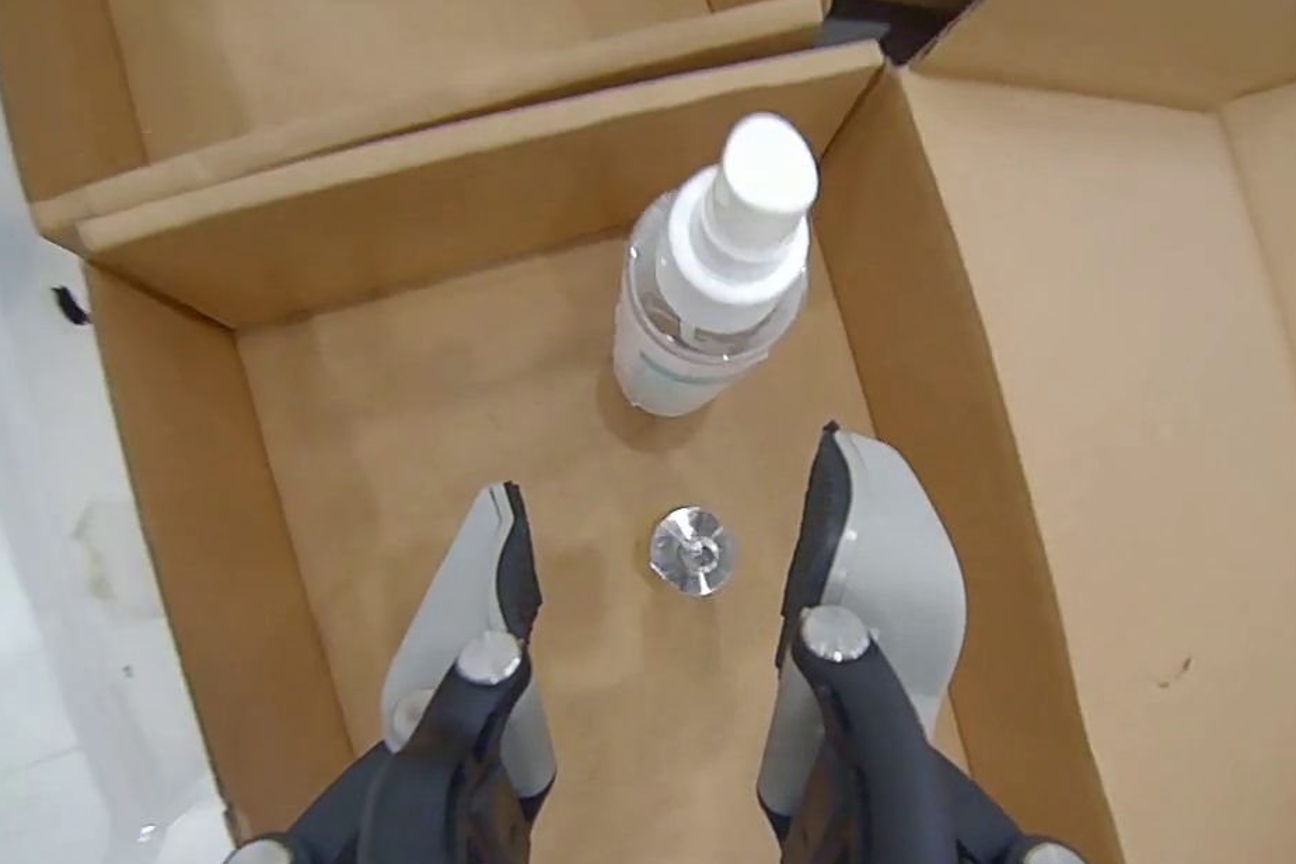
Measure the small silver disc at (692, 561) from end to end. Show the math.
True size ≈ 3.1 cm
Edges: (692, 506), (692, 597)
Size in pixels = 597 − 506 = 91 px
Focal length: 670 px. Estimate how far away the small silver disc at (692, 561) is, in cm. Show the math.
Distance from the camera = focal length × true size ÷ size in pixels = 670 × 3.1 ÷ 91 = 22.8 cm
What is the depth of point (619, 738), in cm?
23.1
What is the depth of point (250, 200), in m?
0.16
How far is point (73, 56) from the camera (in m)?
0.19
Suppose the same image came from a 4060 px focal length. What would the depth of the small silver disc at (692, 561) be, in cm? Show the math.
Distance from the camera = focal length × true size ÷ size in pixels = 4060 × 3.1 ÷ 91 = 138.3 cm
